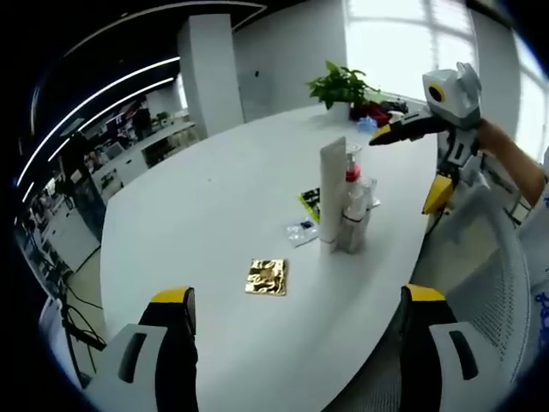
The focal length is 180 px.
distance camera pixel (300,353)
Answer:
about 182 mm
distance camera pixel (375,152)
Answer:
about 601 mm
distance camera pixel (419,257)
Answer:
about 271 mm
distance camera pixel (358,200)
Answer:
about 226 mm
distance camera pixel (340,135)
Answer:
about 760 mm
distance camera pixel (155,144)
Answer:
about 2233 mm
